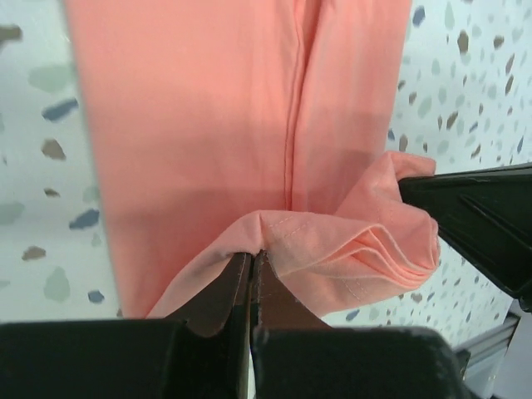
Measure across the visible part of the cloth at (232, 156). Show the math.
Real size ≈ 17.1 cm
Edge pixels: (95, 158), (405, 155)
Size in pixels = √((405 − 95)² + (158 − 155)²) = 310 px
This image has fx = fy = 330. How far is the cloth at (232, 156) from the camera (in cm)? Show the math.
Distance from the camera = focal length × real size / size in pixels = 330 × 17.1 / 310 = 18.2 cm
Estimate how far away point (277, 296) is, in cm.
9.0
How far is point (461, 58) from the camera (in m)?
0.301
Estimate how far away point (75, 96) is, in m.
0.155
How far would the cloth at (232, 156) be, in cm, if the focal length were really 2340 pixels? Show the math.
Distance from the camera = focal length × real size / size in pixels = 2340 × 17.1 / 310 = 129.1 cm
